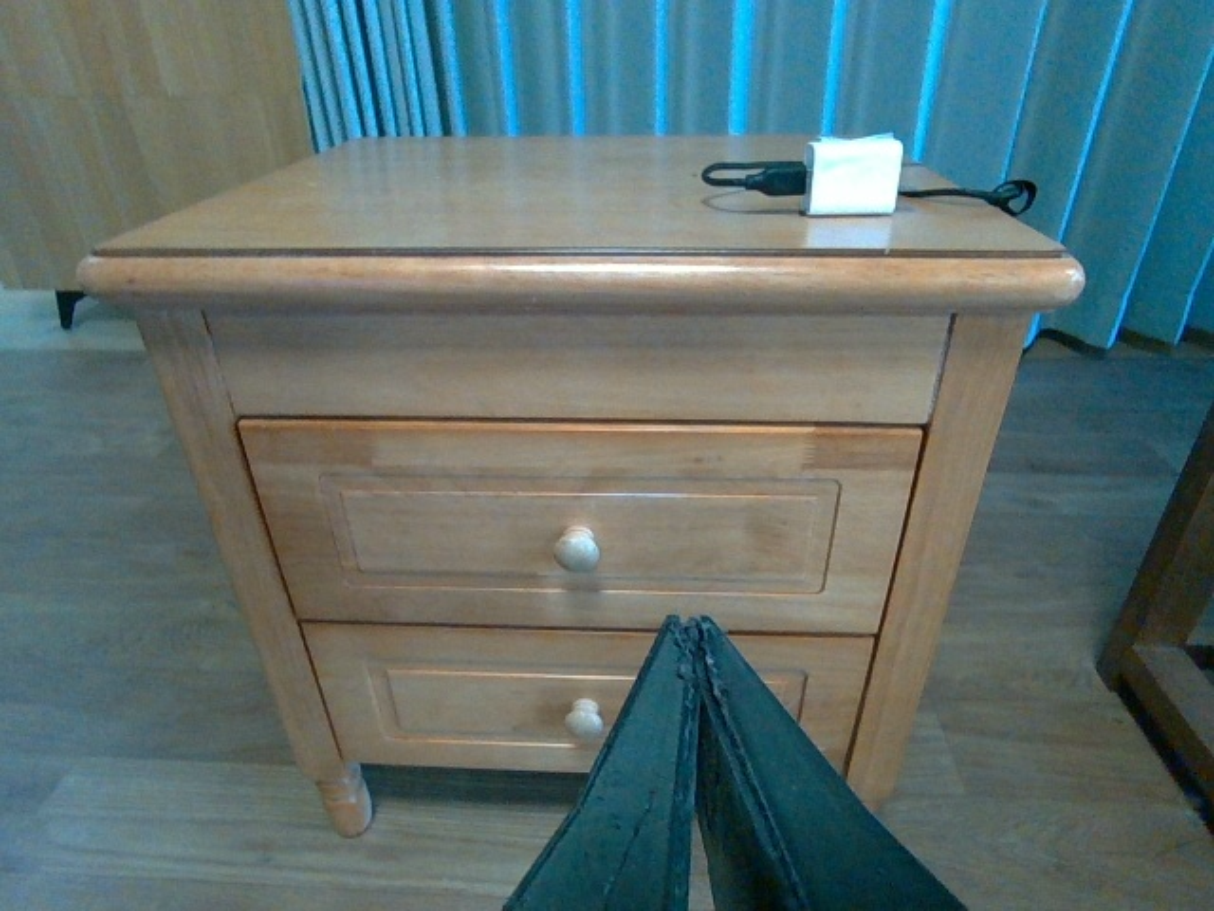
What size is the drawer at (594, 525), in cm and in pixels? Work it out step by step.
Real size ≈ 37.0 cm
Edges: (268, 520), (900, 531)
Size in pixels = √((900 - 268)² + (531 - 520)²) = 632 px
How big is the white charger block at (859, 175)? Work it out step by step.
Real size ≈ 4.9 cm
Edges: (809, 175), (900, 175)
Size in pixels = 900 - 809 = 91 px
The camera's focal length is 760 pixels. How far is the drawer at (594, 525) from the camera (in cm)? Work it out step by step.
Depth = focal length · real size / size in pixels = 760 · 37.0 / 632 = 44.5 cm
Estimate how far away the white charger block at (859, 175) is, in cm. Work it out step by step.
Depth = focal length · real size / size in pixels = 760 · 4.9 / 91 = 40.9 cm
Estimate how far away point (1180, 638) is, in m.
0.725
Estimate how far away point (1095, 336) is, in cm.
144.7
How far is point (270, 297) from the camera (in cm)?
36.4
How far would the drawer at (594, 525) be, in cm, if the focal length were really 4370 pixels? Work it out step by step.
Depth = focal length · real size / size in pixels = 4370 · 37.0 / 632 = 255.8 cm
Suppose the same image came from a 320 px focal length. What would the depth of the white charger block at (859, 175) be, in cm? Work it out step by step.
Depth = focal length · real size / size in pixels = 320 · 4.9 / 91 = 17.2 cm
